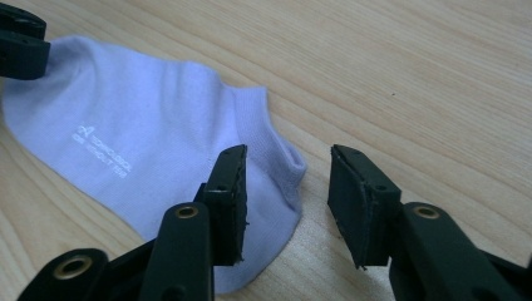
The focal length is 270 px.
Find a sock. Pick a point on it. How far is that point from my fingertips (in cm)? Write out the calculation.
Where the fingertips would meet: pixel (287, 166), depth ~ 11.2 cm
Sock: pixel (143, 137), depth ~ 13.8 cm
Ahead = object depth - fingertip depth = 13.8 - 11.2 = 2.6 cm
Right of the fingertips ~ -7.0 cm
Down from the fingertips ~ -1.3 cm
Total distance = sqrt(ahead**2 + right**2 + down**2) = sqrt(2.6**2 + (-7.0)**2 + (-1.3)**2) = 7.6 cm
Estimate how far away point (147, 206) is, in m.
0.119
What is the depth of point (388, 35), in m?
0.158
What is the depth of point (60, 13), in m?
0.207
